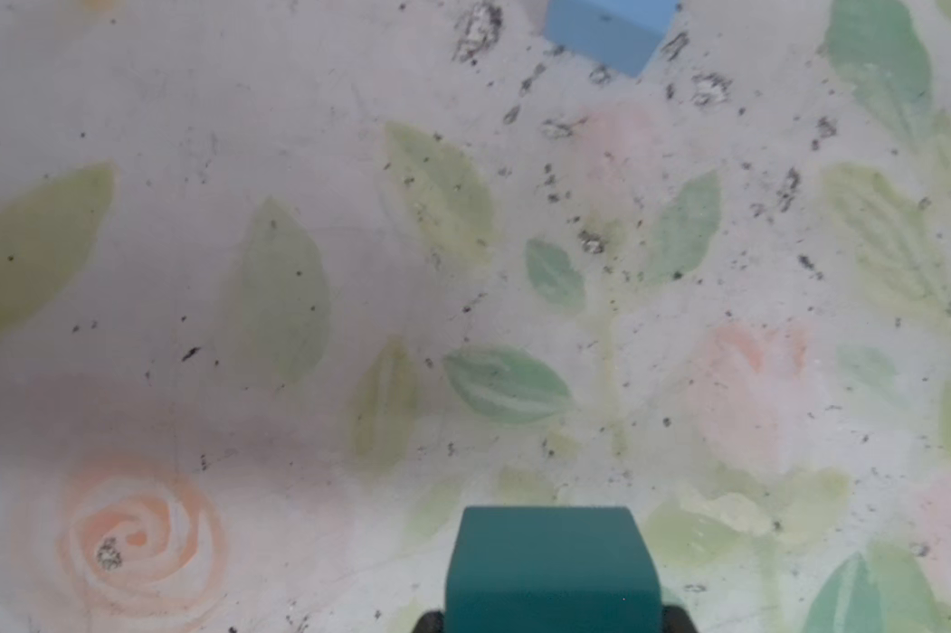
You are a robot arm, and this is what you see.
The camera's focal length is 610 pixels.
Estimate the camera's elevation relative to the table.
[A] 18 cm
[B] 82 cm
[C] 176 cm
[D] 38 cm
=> [A]
